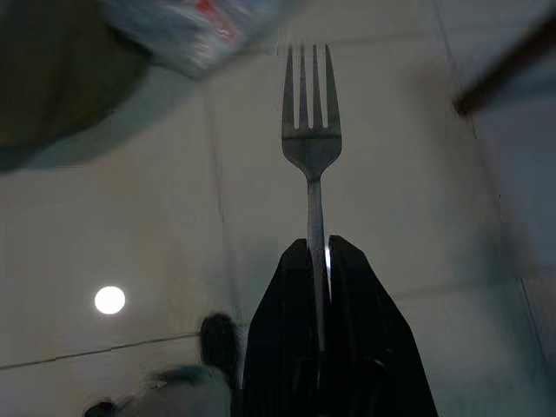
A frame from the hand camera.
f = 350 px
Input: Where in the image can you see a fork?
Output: column 311, row 148
